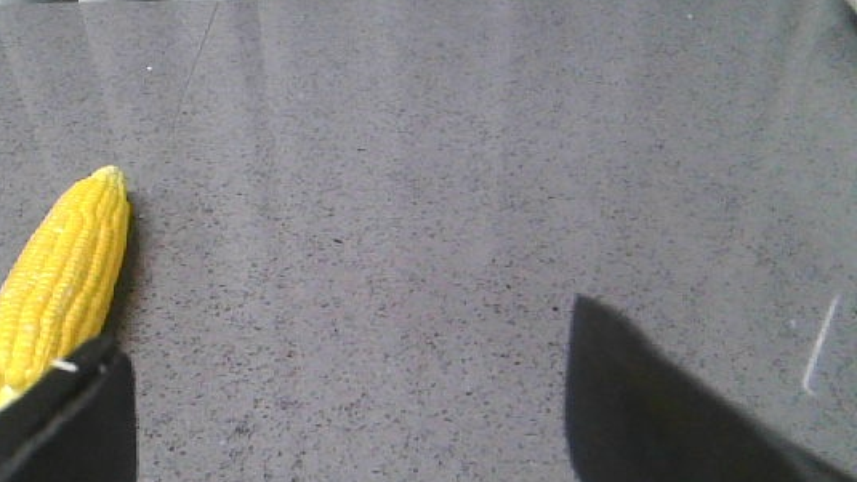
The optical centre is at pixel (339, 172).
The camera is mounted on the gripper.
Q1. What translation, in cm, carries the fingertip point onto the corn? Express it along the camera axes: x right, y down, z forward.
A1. (-13.2, 2.8, 23.9)

